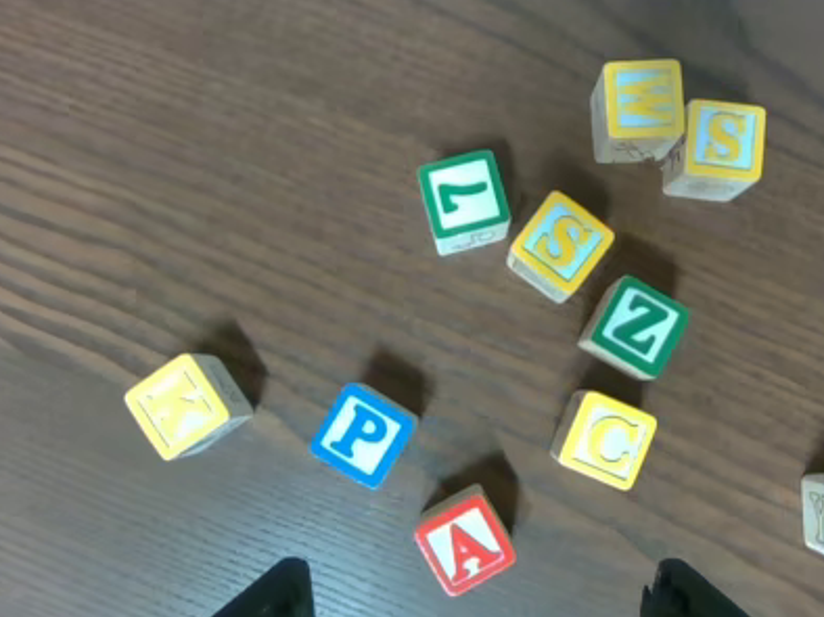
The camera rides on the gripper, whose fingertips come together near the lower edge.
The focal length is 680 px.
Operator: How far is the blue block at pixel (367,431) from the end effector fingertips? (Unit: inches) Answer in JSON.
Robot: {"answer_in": 6.5}
